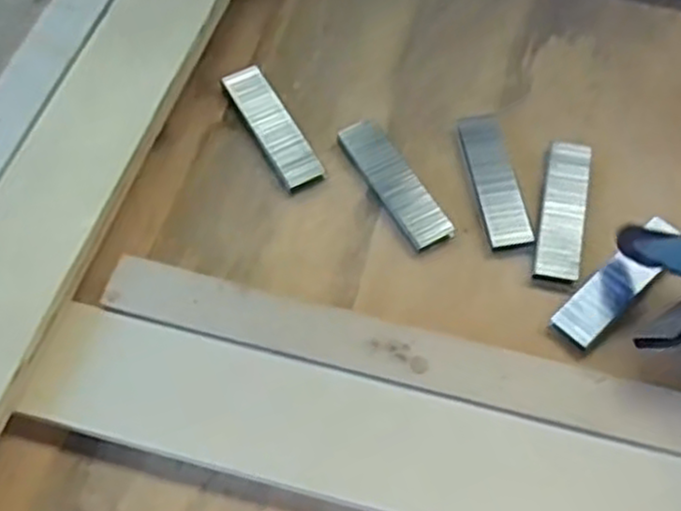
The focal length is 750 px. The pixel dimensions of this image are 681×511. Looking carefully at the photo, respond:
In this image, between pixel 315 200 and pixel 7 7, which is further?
pixel 7 7

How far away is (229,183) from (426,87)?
15.6 centimetres

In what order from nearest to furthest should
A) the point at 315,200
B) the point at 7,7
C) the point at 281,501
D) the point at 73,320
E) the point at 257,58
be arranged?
the point at 281,501, the point at 73,320, the point at 315,200, the point at 257,58, the point at 7,7

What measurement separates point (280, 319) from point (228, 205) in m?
0.10

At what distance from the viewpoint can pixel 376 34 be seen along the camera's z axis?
57.4cm

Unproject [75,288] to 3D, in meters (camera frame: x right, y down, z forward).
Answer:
(-0.156, 0.020, 0.459)

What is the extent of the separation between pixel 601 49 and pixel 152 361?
0.39 m

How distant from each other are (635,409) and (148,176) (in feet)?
1.10

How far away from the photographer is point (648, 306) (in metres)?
0.44

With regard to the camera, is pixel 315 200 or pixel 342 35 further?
pixel 342 35

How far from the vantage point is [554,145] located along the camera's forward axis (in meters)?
0.50

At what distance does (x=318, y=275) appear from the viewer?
472 millimetres

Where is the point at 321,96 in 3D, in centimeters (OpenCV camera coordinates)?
(-1.2, -11.3, 54.5)

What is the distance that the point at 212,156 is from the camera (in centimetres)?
52.3

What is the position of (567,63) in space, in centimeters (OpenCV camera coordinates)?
(16.8, -14.2, 55.2)

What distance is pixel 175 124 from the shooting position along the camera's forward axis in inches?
20.85

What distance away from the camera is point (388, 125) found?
20.78 inches

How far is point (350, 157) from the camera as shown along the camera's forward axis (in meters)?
0.51

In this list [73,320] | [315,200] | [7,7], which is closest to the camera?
[73,320]

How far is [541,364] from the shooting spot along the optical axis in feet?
1.35

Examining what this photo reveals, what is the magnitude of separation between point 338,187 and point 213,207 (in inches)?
3.29

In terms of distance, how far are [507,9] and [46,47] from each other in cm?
33.5
